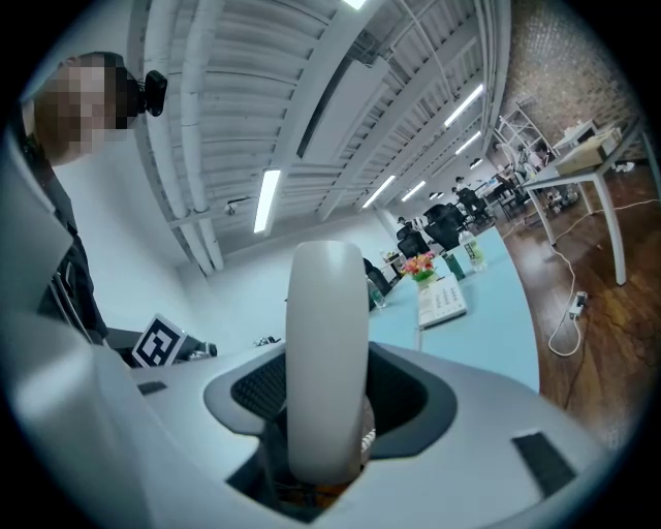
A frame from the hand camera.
Relative to the camera, is pixel (425, 158) nearer than pixel (220, 272)?
Answer: no
please estimate depth for pixel (446, 235)
[metres] Roughly is fine. Leave out the unit.
Answer: 1.4
Find the distance between pixel (269, 303) and the camera. [metres] Roughly is fine. Leave out the unit.
Answer: 2.8
